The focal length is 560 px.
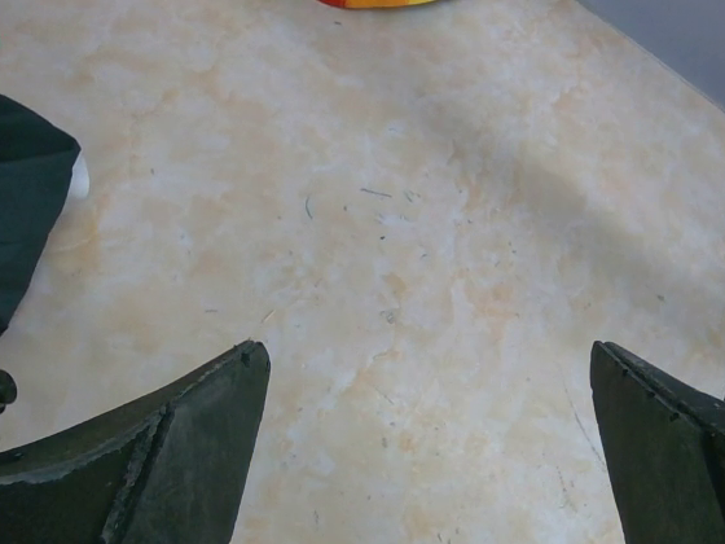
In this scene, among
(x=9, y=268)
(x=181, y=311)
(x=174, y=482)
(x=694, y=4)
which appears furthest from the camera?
(x=694, y=4)

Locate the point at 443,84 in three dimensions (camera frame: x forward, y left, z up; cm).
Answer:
(50.1, -7.4, 16.8)

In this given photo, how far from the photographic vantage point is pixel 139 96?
427 millimetres

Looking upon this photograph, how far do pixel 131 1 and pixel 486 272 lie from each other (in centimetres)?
34.9

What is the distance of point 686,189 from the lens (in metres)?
0.519

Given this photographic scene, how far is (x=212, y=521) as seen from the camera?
11.5 cm

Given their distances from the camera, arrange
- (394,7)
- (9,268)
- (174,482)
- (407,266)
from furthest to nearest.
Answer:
(394,7) → (407,266) → (9,268) → (174,482)

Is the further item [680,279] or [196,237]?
[680,279]

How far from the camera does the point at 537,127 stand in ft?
1.661

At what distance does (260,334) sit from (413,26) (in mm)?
330

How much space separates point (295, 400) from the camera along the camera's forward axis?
35.8 centimetres

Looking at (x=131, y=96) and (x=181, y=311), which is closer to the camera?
(x=181, y=311)

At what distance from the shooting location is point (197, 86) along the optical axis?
0.442 meters

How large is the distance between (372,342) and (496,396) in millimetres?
97

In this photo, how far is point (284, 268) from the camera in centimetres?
39.4

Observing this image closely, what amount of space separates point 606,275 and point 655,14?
394 millimetres

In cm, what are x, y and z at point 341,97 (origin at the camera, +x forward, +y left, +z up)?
(46.9, 1.6, 14.3)

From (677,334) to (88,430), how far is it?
1.541 ft

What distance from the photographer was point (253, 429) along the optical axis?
0.142m

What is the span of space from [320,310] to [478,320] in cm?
11.7

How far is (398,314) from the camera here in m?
0.398

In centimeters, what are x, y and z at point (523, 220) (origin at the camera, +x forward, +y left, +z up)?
(45.7, -13.5, 4.3)

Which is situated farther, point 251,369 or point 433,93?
point 433,93
